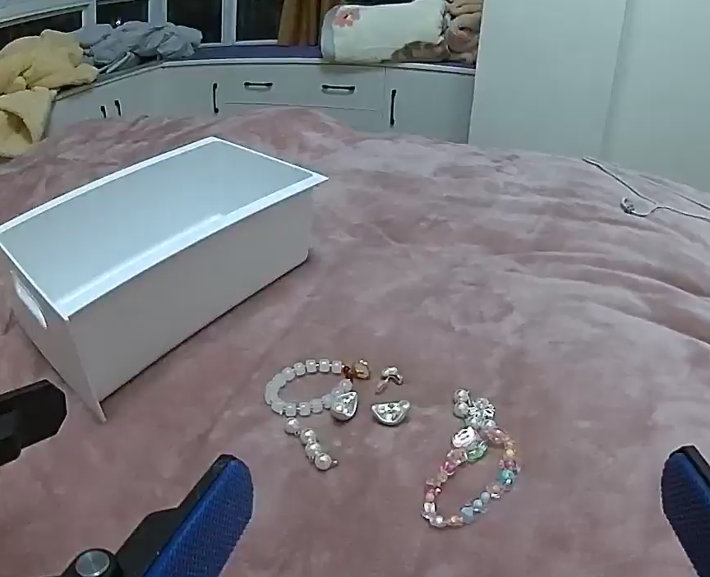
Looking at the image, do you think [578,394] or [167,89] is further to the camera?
[167,89]

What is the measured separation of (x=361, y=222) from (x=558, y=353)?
0.306 metres

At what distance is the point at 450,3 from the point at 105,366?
173.2 centimetres

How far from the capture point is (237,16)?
2.431 metres

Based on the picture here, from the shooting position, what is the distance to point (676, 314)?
45.1 centimetres

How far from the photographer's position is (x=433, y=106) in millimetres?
1701

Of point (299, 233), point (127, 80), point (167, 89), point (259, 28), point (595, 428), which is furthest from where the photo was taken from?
point (259, 28)

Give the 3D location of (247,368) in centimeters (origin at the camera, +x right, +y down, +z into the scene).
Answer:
(-9.1, 6.5, 41.2)

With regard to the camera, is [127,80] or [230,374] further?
[127,80]

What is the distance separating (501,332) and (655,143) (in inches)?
45.31

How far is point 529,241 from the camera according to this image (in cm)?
58.6

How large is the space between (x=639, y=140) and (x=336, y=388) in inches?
50.23

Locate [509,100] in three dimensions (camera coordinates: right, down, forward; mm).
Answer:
(416, -534, 1304)

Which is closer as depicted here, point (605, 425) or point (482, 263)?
point (605, 425)

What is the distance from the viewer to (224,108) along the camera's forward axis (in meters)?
2.015

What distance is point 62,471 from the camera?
0.309 meters

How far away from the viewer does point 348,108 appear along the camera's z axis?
1828 mm

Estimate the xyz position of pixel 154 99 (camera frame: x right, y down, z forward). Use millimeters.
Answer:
(-932, -837, 2042)

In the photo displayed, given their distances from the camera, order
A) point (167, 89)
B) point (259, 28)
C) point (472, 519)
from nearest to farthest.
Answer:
1. point (472, 519)
2. point (167, 89)
3. point (259, 28)

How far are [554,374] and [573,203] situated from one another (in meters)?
0.356

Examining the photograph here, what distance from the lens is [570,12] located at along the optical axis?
1120 millimetres

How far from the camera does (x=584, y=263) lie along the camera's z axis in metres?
0.541

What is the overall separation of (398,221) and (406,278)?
132 millimetres
